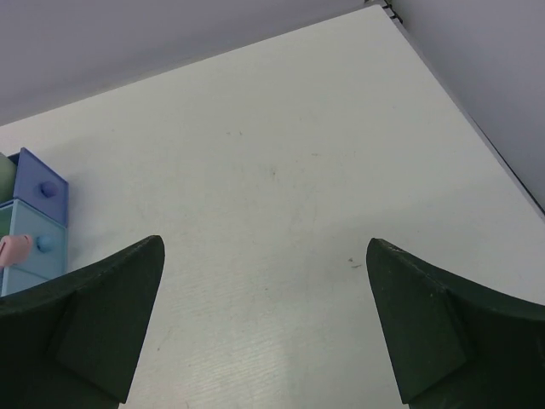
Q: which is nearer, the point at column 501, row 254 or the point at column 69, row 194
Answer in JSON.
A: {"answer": "point at column 501, row 254"}
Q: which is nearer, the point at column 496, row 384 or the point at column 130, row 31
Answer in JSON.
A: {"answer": "point at column 496, row 384"}
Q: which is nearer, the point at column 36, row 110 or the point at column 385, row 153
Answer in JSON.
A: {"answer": "point at column 385, row 153"}
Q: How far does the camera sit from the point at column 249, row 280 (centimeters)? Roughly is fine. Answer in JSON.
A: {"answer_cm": 34}
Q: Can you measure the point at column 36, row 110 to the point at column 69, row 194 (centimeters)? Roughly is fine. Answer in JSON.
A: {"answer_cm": 23}
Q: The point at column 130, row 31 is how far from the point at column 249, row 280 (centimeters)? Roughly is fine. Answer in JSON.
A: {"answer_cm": 43}
